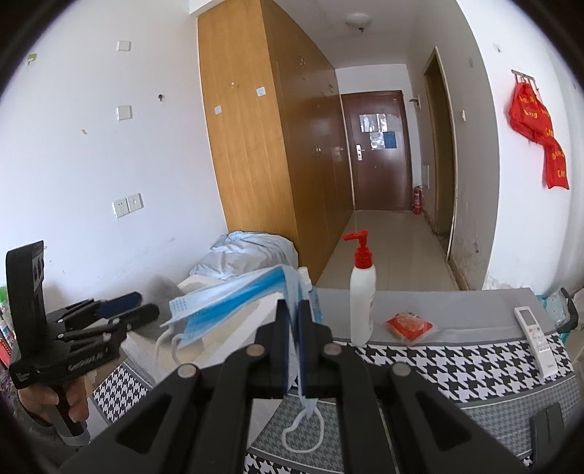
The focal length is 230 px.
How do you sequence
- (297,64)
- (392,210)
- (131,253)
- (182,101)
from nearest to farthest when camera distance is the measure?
(131,253)
(182,101)
(297,64)
(392,210)

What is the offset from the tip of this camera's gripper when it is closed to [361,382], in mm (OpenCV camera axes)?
(21, 7, -69)

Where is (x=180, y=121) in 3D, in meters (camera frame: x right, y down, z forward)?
(-0.742, -0.840, 1.178)

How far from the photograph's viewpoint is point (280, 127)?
1.231 meters

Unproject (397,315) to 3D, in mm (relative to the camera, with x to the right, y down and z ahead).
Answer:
(203, 130, 384)

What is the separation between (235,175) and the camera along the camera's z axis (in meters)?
1.496

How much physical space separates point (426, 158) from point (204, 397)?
343.0cm

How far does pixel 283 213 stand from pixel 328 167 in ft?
3.543

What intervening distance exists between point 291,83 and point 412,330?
1704 millimetres

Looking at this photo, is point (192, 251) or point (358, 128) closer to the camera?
point (192, 251)

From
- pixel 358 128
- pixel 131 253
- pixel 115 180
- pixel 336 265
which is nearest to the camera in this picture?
pixel 115 180

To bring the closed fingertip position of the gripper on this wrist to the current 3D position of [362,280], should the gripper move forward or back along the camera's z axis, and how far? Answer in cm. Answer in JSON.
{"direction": "forward", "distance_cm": 18.2}

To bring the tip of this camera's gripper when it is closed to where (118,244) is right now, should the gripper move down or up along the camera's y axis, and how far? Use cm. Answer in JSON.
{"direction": "up", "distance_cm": 5.3}

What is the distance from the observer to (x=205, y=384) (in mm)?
63

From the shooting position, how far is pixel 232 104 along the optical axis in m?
1.259

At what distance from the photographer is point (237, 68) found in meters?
1.119

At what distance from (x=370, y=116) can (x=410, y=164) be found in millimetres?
1006

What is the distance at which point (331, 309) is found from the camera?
1.520ft

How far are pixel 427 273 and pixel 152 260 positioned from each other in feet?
6.907

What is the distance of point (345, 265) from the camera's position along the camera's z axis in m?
2.130

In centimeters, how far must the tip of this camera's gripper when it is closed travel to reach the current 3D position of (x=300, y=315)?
2.9

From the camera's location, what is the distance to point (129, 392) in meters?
0.274

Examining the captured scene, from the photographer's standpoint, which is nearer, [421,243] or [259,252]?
[259,252]

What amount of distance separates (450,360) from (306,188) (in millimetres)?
1530

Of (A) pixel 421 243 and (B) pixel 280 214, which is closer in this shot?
(B) pixel 280 214

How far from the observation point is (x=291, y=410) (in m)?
0.260

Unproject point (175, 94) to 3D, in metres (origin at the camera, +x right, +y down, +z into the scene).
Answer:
(-0.781, -1.028, 1.080)
